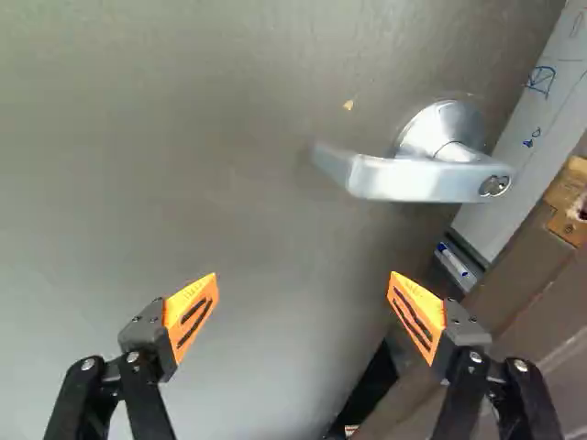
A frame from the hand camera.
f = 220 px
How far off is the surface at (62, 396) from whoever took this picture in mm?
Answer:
Somewhere near 87 mm.
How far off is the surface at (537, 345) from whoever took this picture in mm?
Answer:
Somewhere near 166 mm.
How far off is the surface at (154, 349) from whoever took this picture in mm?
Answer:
Somewhere near 110 mm.
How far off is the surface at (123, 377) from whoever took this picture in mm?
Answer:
Somewhere near 97 mm.
